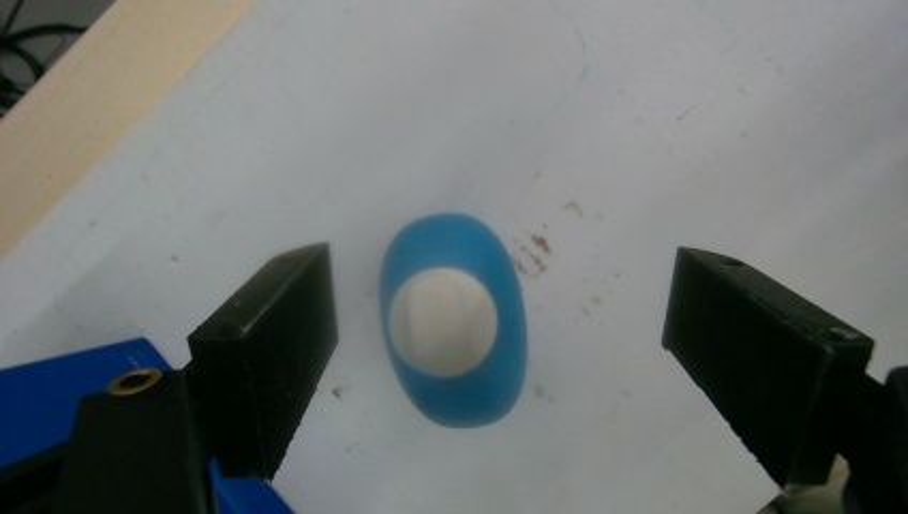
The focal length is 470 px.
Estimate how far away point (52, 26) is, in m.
0.97
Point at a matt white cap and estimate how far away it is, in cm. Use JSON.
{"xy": [444, 320], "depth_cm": 13.1}
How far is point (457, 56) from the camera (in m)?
0.32
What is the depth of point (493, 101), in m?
0.32
